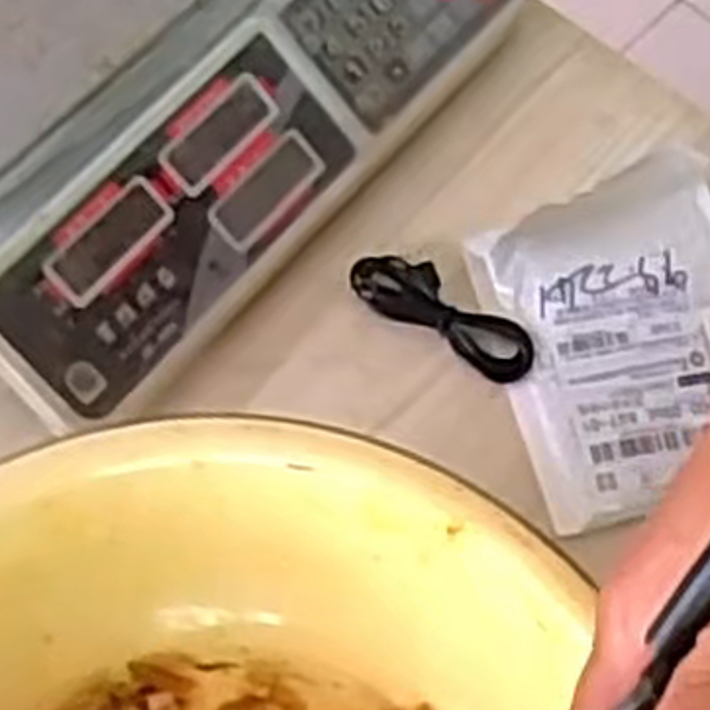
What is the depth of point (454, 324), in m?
0.658
